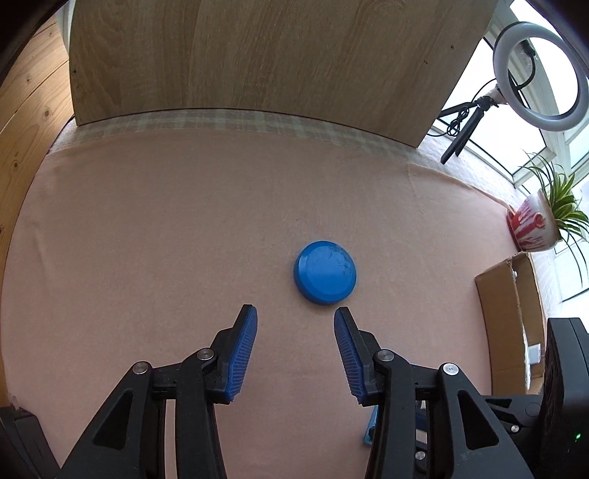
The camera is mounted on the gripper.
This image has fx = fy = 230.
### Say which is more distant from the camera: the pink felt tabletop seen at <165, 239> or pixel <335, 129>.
pixel <335, 129>

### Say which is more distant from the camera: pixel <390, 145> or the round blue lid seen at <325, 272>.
pixel <390, 145>

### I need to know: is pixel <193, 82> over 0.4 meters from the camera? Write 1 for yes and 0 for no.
0

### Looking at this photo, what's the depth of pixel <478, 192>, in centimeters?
about 38.8 centimeters

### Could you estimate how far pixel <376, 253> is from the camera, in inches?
about 8.2 inches

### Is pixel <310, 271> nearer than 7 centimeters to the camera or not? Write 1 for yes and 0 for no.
0

